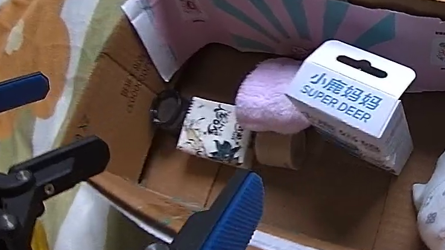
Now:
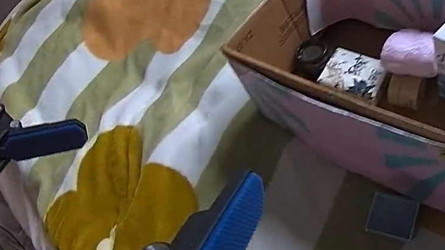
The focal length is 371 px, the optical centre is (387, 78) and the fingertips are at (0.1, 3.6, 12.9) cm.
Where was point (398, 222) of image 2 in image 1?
out of view
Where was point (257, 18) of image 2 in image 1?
[89, 95]
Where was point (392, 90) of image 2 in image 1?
[261, 151]
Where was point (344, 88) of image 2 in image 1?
[206, 159]
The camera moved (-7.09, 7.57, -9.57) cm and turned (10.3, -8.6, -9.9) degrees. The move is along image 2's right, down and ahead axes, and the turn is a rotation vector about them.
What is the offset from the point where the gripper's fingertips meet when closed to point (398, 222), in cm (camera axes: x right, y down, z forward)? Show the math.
Same point in image 1: out of view, so can't triangulate
Depth by eye ≈ 27.6 cm
Right of the camera ≈ 0.8 cm
Down from the camera ≈ 11.3 cm
Offset = (right, down, depth) - fingertips = (0.8, 11.3, 27.6) - (0.1, 3.6, 12.9) = (0.7, 7.7, 14.7) cm
Would the fingertips close on that exact spot? no
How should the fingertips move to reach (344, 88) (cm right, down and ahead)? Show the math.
Same point in image 1: (206, 159)
Lens distortion: large, but it has little effect on this depth
With the camera's turn undone = (206, 159) rotated by (-10.3, 8.6, 9.9) degrees = (247, 197)
Shift in y = 197 - 88 = 109 px
Pixels from centre = 197 - 78 = 119 px
Depth = (focal length × move down - pixels from centre × move ahead) / shift = (371 × 7.57 - 119 × (-9.57)) / 109 = (2808.47 - (-1138.83)) / 109 = 3947.3 / 109 = 36.2 cm
Right of the camera = (x - centre x) × depth / focal length = (344 - 387) × 36.2 / 371 = -4.2 cm
Down from the camera = (y - centre y) × depth / focal length = (88 - 78) × 36.2 / 371 = 1.0 cm
Offset = (right, down, depth) - fingertips = (-4.2, 1.0, 36.2) - (0.1, 3.6, 12.9) = (-4.3, -2.6, 23.3) cm
Would the fingertips close on that exact spot? no
